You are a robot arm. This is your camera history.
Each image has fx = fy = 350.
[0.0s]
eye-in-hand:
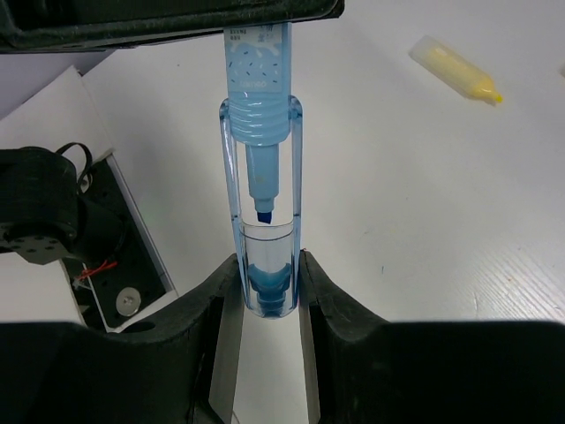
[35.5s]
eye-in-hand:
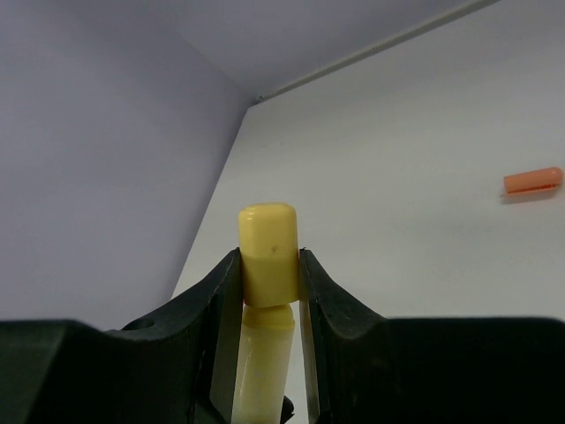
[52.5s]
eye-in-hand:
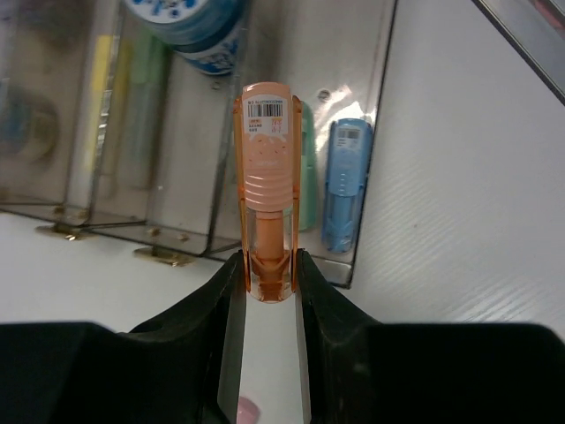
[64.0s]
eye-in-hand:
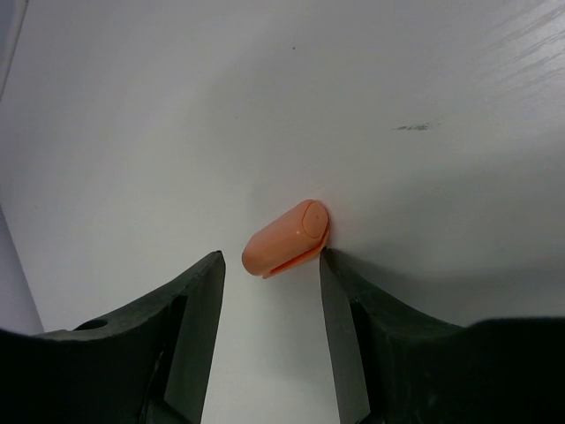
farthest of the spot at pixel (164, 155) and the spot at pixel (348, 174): the spot at pixel (164, 155)
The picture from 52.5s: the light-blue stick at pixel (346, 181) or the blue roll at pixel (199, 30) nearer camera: the blue roll
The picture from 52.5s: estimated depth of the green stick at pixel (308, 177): 23.4 centimetres
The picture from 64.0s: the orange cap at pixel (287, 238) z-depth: 14.0 centimetres
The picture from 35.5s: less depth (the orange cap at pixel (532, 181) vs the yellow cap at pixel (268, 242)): the yellow cap
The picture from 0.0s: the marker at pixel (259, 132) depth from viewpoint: 10.8 centimetres
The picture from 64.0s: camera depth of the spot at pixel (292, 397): 18.5 centimetres
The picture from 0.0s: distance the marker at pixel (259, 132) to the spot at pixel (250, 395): 27.2 centimetres
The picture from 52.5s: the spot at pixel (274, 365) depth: 24.6 centimetres
